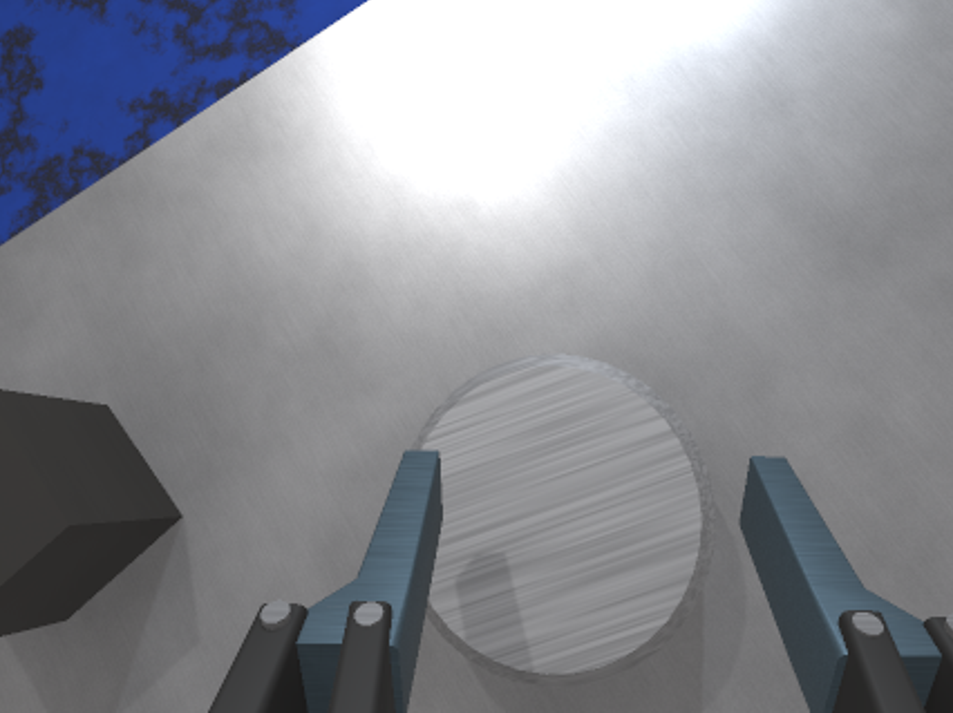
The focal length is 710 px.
How far does the TCP still need to travel forward to reach the level of the block in cm? Return JSON.
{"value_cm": 1.5}
need to line up on the block, how much each way
(Unit: cm) Return JSON. Count left and up as positive.
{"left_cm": 15.3, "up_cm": -2.3}
How far does the arm still need to advance before the fingertips are even with the spot at pixel 162,638 in cm? Return JSON.
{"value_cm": 2.9}
move needed by the fingertips to reach the spot at pixel 130,255, gripper frame
(Unit: cm) Return JSON. Positive means left and up and forward.
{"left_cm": 16.1, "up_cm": 1.6, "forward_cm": 11.0}
Calculate the end-effector-frame translation, excluding approach, that aligns the gripper with the spot at pixel 162,638. (Unit: cm) Return JSON. Count left and up as positive.
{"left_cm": 13.1, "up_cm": -8.3}
